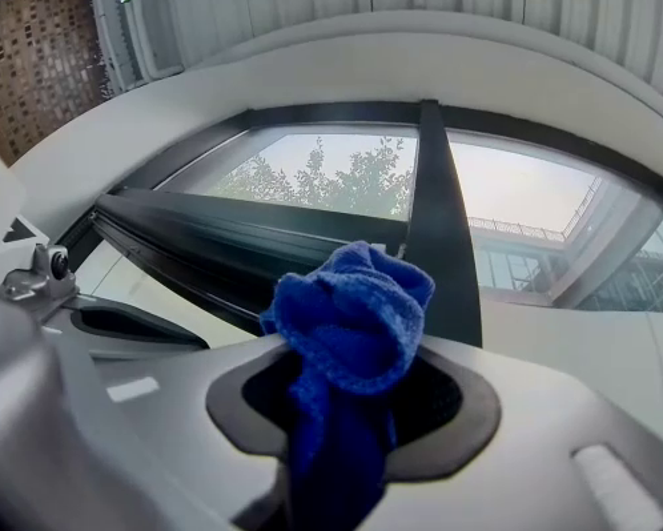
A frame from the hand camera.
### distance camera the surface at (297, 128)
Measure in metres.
0.853 metres

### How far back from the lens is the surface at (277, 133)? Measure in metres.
0.894 metres

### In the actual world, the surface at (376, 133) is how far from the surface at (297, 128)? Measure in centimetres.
40.2 centimetres

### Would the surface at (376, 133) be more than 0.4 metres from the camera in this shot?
yep

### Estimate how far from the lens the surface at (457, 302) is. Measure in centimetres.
12.9 centimetres

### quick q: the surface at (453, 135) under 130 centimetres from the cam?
yep

